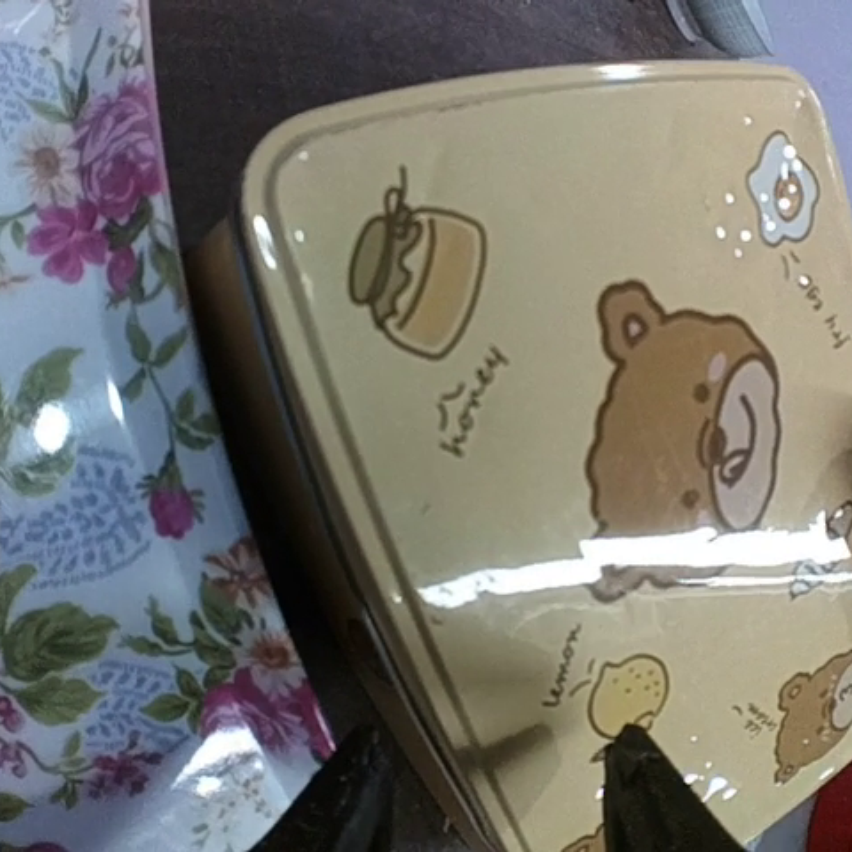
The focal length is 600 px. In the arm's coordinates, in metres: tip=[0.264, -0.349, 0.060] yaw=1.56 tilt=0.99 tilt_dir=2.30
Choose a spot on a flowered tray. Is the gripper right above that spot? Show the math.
Flowered tray: pixel (112, 696)
Where the gripper would land: (500, 752)
Error right in the image ~ -0.052 m
Error up in the image ~ 0.005 m
Image right, in the arm's axes = (cos(yaw), sin(yaw)) = (cos(1.56), sin(1.56)) = (0.011, 1.000)
Image up, in the arm's axes = (-sin(yaw), cos(yaw)) = (-1.000, 0.011)
Move = error right * image right + error up * image up = -0.052 * (0.011, 1.000) + 0.005 * (-1.000, 0.011) = (-0.006, -0.052) m
New position = tip + move = (0.264, -0.349) + (-0.006, -0.052) = (0.258, -0.401) m
Length of the move = sqrt((-0.006)**2 + (-0.052)**2) = 0.052 m
Lined up (within 0.02 m)? 0.052 >= 0.02, so no
